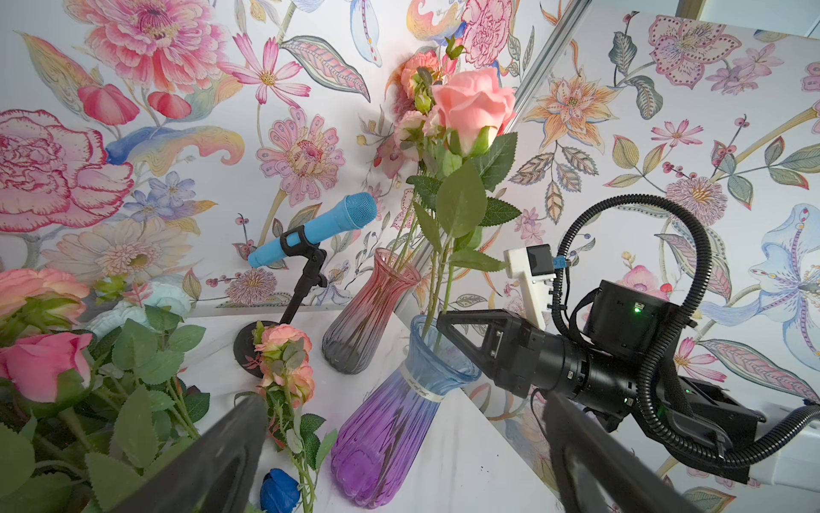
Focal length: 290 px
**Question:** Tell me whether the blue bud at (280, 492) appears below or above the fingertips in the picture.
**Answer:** below

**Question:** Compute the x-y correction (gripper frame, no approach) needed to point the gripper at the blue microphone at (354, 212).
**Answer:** left 71 mm; down 48 mm

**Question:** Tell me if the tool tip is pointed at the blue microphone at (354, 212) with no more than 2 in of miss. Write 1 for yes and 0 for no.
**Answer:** 0

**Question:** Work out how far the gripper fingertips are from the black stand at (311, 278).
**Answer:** 377 mm

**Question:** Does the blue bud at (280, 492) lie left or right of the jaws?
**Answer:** left

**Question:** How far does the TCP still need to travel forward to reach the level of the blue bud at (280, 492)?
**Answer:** 98 mm

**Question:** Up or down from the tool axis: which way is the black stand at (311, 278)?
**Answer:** down

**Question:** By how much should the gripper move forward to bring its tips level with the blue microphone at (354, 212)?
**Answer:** 315 mm

